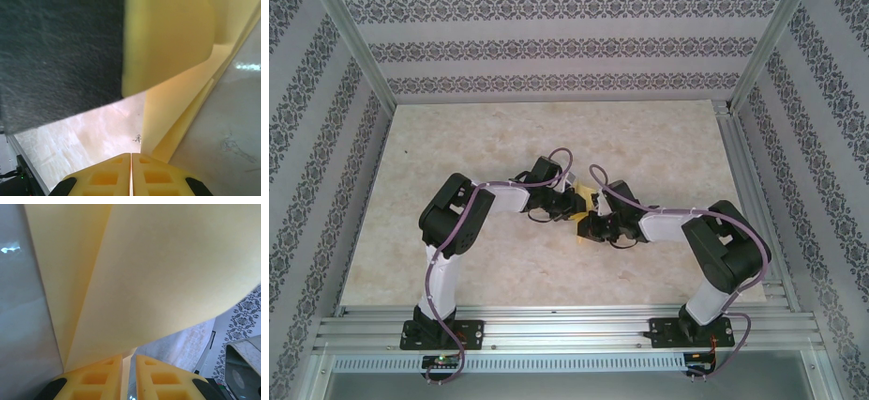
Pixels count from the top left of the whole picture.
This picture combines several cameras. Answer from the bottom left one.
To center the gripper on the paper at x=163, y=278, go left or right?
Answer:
right
